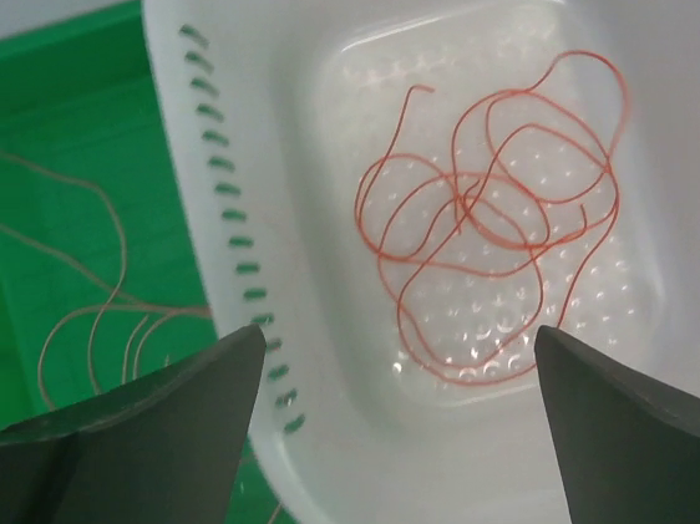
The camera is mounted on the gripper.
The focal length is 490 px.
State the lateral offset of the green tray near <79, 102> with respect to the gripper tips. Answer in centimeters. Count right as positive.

-24

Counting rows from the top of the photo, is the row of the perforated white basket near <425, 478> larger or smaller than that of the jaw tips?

Larger

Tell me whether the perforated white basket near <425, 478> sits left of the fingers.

Nope

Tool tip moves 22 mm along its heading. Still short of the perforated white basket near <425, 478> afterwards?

Nope

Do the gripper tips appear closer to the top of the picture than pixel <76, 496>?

Yep

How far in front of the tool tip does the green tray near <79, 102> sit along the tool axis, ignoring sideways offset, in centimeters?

25

